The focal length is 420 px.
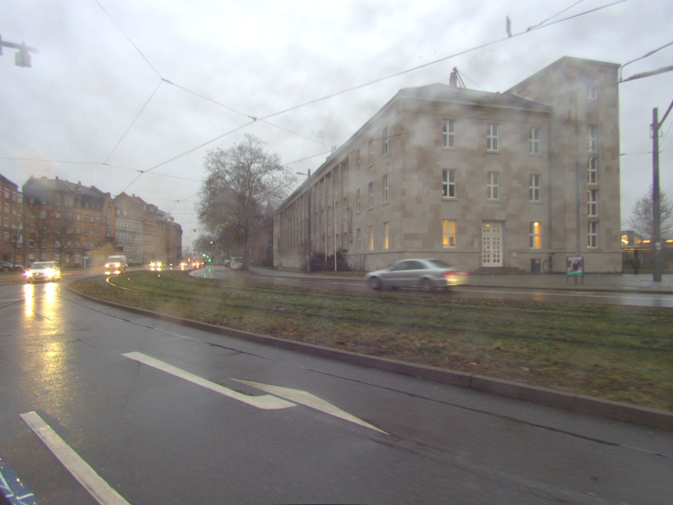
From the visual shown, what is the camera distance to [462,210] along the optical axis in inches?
1190

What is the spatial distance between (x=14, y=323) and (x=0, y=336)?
2.15m

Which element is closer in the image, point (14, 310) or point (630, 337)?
point (630, 337)

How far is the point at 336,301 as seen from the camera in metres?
14.4

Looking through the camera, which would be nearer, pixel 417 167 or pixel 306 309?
pixel 306 309

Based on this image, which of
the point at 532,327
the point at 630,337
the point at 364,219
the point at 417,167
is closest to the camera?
the point at 630,337

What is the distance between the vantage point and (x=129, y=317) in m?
10.7

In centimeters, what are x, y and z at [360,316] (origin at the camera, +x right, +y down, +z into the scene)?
(57, 149, 1008)

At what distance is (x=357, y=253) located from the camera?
38009mm

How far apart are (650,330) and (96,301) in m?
15.5

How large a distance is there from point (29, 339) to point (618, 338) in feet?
35.0

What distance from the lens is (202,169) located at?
1973 inches

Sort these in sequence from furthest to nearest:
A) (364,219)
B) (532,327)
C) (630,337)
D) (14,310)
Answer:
(364,219) → (14,310) → (532,327) → (630,337)

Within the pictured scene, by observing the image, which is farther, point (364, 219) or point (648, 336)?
point (364, 219)

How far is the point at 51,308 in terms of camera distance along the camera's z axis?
13528 millimetres

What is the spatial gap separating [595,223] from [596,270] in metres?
3.51

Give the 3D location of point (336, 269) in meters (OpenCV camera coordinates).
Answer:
(-0.03, 1.31, 34.08)

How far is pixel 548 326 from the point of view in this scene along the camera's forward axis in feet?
28.2

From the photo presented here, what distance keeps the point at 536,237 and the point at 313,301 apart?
78.4 feet

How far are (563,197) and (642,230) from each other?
5162 cm

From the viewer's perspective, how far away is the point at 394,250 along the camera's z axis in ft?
98.8

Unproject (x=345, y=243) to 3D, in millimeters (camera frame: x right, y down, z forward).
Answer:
(965, -897, 43633)

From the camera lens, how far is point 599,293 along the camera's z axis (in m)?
15.9
